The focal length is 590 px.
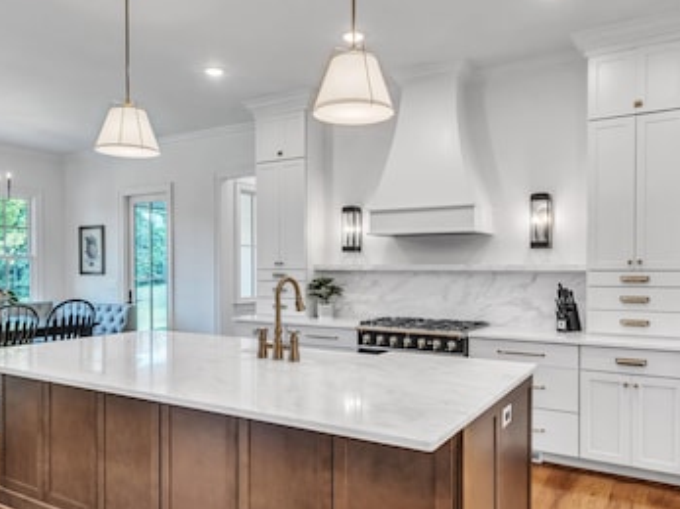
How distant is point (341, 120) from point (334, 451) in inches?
50.9

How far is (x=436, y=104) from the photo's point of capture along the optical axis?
4.44m

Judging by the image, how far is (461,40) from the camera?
396cm

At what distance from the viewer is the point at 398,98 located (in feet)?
16.4

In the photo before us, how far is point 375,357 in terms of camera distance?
9.06ft

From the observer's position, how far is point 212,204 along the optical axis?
643 centimetres

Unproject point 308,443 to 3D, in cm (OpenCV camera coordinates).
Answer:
(-11, 65, 202)

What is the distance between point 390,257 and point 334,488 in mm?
3143

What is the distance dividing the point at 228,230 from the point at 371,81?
14.7ft

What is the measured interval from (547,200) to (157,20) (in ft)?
9.45

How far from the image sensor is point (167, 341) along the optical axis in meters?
3.35

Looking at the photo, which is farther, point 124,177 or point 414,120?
point 124,177

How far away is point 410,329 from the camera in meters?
4.14

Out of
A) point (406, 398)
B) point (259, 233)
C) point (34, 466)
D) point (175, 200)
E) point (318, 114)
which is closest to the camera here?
point (406, 398)

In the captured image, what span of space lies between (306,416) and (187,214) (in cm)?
522

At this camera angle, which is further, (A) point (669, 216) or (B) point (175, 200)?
(B) point (175, 200)

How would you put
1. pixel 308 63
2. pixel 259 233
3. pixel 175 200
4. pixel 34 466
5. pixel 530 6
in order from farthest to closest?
pixel 175 200 → pixel 259 233 → pixel 308 63 → pixel 530 6 → pixel 34 466

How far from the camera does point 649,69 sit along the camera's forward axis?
3.62m

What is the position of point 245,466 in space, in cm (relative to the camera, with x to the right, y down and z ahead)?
(-35, 78, 215)

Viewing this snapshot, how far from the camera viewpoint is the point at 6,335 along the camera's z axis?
482 cm

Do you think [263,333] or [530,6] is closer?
[263,333]

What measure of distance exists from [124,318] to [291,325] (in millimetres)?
2507

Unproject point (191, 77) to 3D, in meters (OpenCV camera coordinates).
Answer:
(-1.17, -1.39, 4.69)
